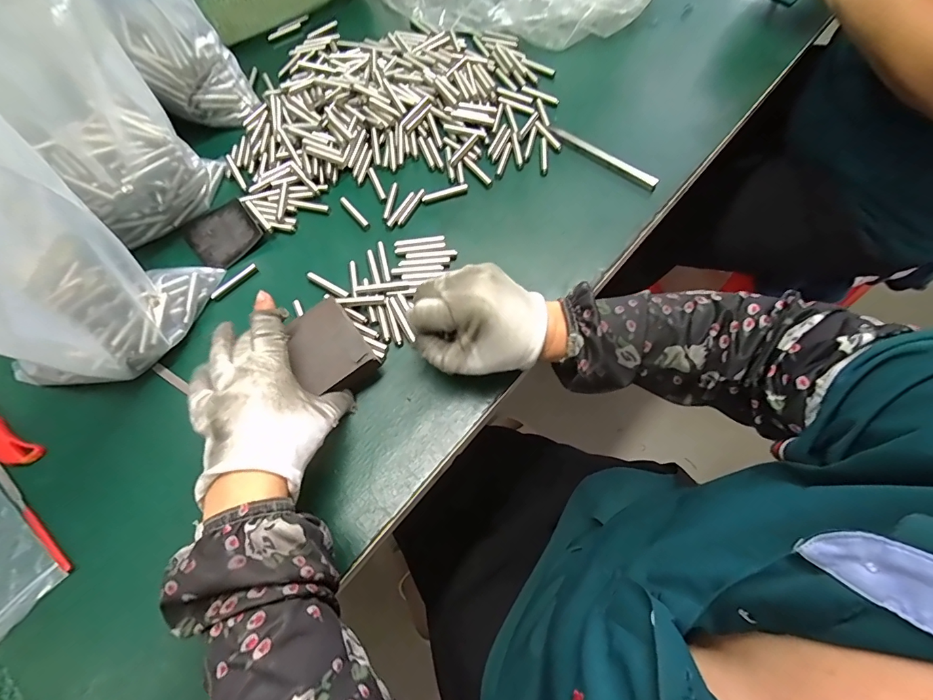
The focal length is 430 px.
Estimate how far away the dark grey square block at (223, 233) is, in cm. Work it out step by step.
Edges: (196, 255), (249, 215)
True size ≈ 6.5 cm
Size in the image = sqrt((249 - 196)^2 + (255 - 215)^2) = 66 px
Depth = focal length * true size / size in the image = 430 * 6.5 / 66 = 42.3 cm
